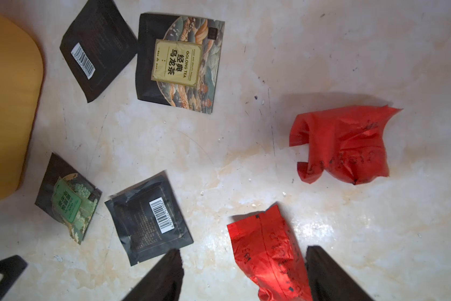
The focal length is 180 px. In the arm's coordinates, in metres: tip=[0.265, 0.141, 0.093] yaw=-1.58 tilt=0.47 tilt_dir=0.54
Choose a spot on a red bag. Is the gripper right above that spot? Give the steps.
Red bag: at (265, 248)
Going straight down, the gripper lands at: (265, 208)
Error right in the picture ~ 0.003 m
Error up in the picture ~ -0.026 m
Picture right, in the arm's axes = (cos(yaw), sin(yaw)) = (cos(-1.58), sin(-1.58)) = (-0.009, -1.000)
Picture up, in the arm's axes = (-sin(yaw), cos(yaw)) = (1.000, -0.009)
Move = error right * picture right + error up * picture up = 0.003 * (-0.009, -1.000) + (-0.026) * (1.000, -0.009) = (-0.026, -0.003) m
New position = tip + move = (0.265, 0.141) + (-0.026, -0.003) = (0.239, 0.138) m
Distance to move = sqrt((-0.026)**2 + (-0.003)**2) = 0.026 m
Lined up (within 0.02 m)? 0.026 >= 0.02, so no
